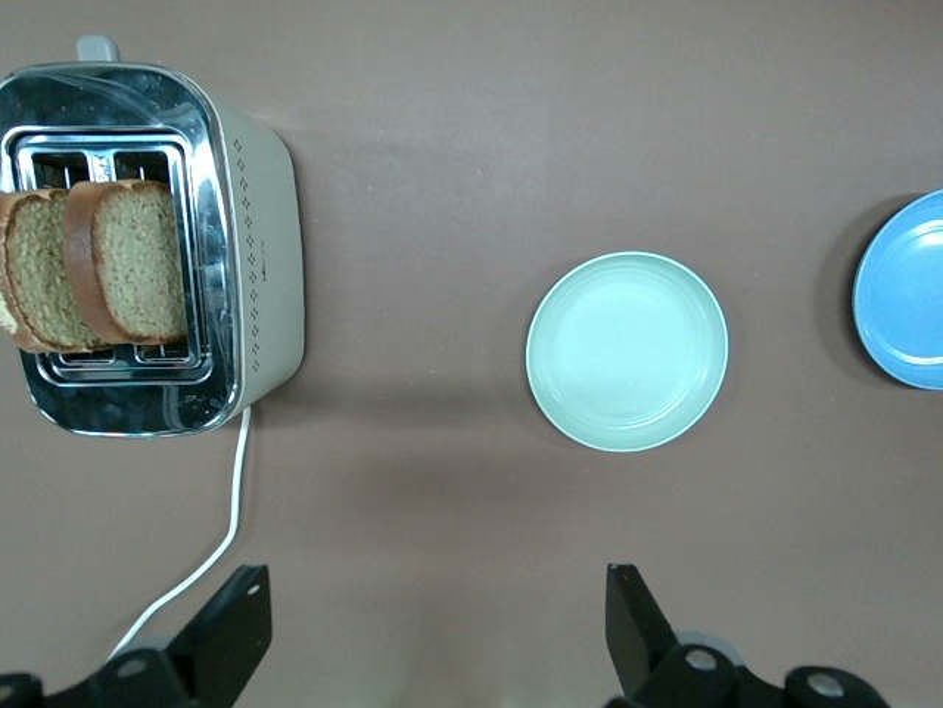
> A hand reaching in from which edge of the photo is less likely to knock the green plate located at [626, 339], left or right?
Left
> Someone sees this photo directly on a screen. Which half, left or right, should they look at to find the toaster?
Left
